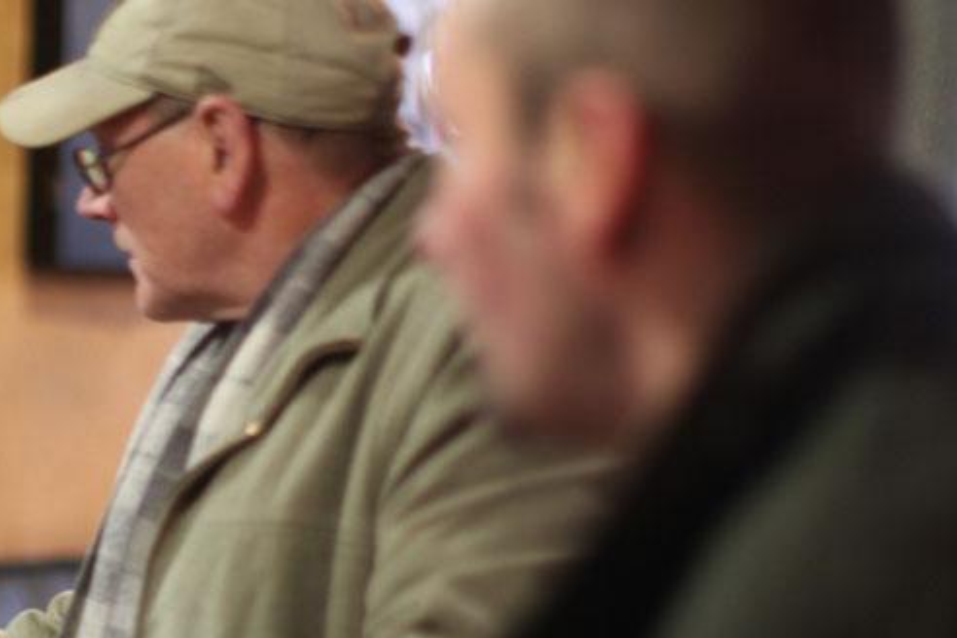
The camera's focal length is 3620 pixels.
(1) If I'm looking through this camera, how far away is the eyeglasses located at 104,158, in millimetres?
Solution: It's roughly 2389 millimetres from the lens.
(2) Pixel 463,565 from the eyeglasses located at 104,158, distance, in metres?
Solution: The distance is about 0.499 metres.
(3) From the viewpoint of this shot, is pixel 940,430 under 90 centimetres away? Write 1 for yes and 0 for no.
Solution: 0
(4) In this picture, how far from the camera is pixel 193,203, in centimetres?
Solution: Depth: 233.9 centimetres.
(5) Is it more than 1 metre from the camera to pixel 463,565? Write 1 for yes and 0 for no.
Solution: 1
